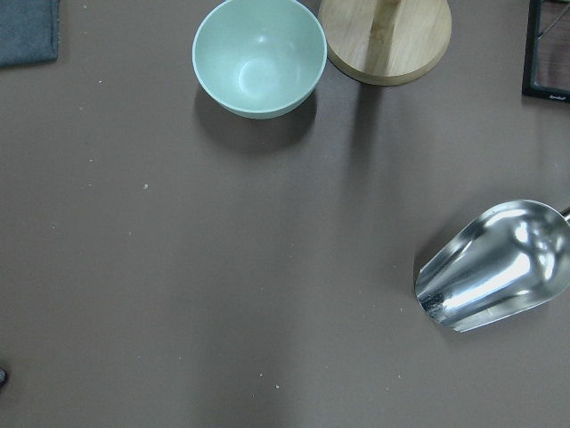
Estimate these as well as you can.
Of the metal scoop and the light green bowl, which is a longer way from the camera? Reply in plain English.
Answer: Of the metal scoop and the light green bowl, the more remote from the camera is the light green bowl.
